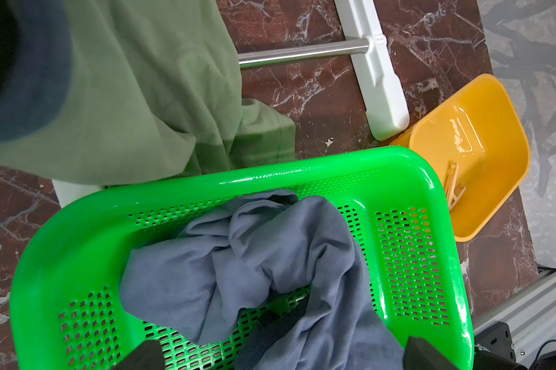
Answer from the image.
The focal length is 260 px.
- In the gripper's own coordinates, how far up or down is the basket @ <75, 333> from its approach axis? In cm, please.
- 6.7 cm down.
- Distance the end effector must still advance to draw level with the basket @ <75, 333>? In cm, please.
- Roughly 6.1 cm.
